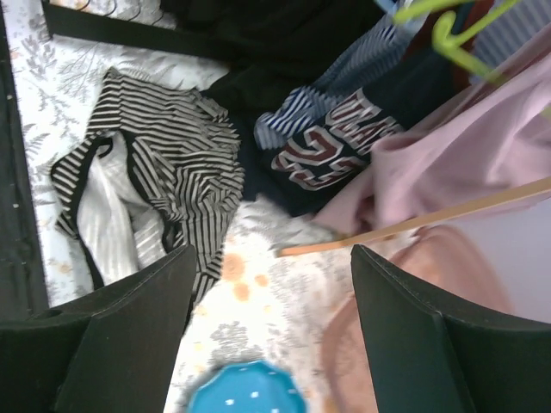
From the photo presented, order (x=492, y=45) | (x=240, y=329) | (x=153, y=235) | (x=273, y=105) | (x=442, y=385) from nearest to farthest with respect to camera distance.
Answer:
(x=442, y=385)
(x=492, y=45)
(x=153, y=235)
(x=240, y=329)
(x=273, y=105)

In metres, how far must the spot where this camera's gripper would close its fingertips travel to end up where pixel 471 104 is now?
0.266

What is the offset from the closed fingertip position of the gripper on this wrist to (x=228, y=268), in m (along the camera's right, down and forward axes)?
(-0.071, 0.070, 0.367)

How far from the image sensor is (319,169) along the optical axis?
0.475 m

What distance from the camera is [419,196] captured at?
44.0cm

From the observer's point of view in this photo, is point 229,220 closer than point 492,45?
No

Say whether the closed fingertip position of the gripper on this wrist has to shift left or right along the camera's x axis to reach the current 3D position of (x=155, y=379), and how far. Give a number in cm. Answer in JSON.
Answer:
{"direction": "left", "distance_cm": 3.5}

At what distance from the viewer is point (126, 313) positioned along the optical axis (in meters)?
0.082

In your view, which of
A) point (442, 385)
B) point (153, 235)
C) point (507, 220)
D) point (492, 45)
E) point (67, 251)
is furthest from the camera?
point (507, 220)

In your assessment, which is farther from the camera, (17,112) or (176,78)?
(176,78)

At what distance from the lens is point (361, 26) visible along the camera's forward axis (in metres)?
0.446

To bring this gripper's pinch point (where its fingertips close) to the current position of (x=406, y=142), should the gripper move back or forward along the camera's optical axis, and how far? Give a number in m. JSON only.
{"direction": "forward", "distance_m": 0.200}

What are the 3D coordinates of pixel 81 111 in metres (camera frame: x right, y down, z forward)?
(-0.275, -0.140, 0.473)

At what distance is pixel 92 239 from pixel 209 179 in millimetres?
170

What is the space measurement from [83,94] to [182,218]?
0.795 ft

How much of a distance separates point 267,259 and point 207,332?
0.476ft

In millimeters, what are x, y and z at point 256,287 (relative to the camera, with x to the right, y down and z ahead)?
(-31, 121, 530)

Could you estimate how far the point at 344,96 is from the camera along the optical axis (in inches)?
20.03

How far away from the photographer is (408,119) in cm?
37.1

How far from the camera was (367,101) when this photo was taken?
1.175 feet

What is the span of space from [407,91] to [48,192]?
444 millimetres

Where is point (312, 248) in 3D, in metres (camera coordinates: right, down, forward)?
(0.063, 0.064, 0.573)

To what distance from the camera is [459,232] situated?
2.161 ft

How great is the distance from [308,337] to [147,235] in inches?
12.73

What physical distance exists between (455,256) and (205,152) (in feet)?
1.766

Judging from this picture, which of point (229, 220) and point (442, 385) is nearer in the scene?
point (442, 385)

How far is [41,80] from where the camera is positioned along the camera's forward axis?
459mm
